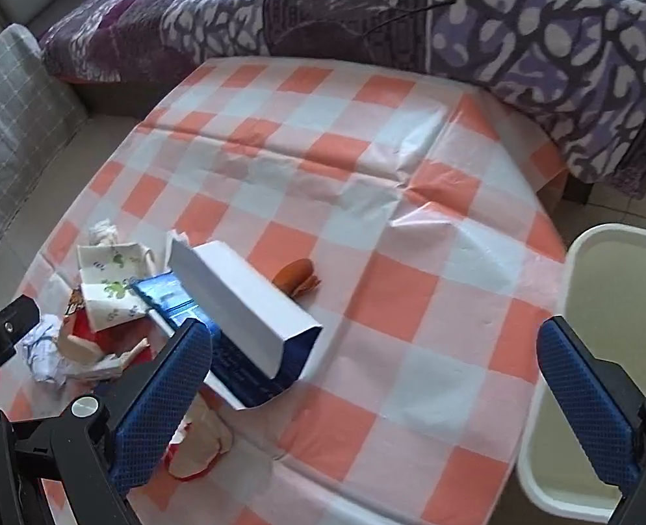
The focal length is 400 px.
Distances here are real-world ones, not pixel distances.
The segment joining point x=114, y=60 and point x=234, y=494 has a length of 100.2 cm.
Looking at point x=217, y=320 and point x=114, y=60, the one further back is point x=114, y=60.
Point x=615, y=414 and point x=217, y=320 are 26.9 cm apart.
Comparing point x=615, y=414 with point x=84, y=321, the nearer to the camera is point x=615, y=414.
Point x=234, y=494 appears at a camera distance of 26.5 cm.
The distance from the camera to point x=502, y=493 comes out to 20.8 cm.
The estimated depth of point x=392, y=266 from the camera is 31.0 cm.
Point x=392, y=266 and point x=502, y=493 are 18.9 cm apart.
